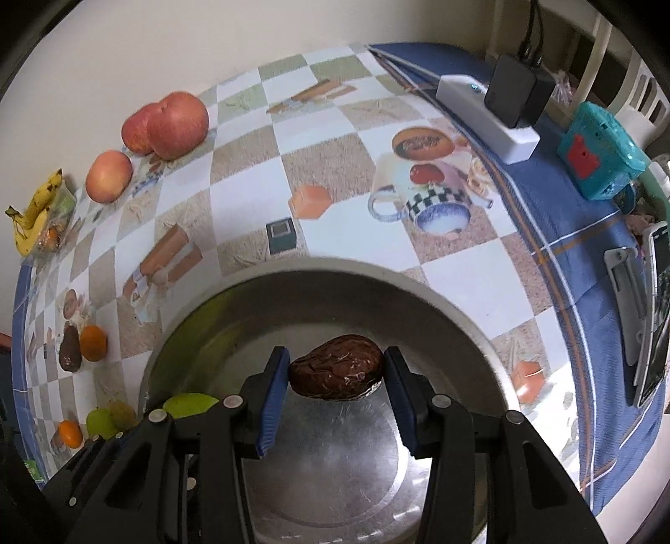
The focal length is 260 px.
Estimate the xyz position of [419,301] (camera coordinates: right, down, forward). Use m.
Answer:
(0.042, 0.007, 0.123)

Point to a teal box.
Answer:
(599,154)

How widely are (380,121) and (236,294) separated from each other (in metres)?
0.182

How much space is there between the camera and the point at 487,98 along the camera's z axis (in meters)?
0.152

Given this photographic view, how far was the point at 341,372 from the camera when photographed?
0.102 metres

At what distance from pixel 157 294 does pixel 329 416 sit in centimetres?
16.6

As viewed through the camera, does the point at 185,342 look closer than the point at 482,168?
Yes

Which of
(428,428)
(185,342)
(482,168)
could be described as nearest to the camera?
(428,428)

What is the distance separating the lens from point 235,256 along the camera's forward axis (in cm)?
17.6

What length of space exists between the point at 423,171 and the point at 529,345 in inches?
5.69

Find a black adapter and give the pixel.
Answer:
(515, 92)

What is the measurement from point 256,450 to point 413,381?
60mm

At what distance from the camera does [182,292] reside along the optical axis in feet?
0.577

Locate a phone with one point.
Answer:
(653,314)

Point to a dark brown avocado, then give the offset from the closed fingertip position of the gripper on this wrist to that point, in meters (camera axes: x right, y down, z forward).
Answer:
(336,372), offset (0.000, -0.002, -0.027)

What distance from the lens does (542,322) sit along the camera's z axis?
5.20 inches

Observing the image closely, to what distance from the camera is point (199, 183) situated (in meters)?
0.199

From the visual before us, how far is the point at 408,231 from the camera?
16.5 centimetres

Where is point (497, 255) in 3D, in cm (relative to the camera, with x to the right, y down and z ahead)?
(11.4, -2.3, 15.2)

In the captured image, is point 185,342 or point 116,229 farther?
point 116,229

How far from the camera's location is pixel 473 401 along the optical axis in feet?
0.384
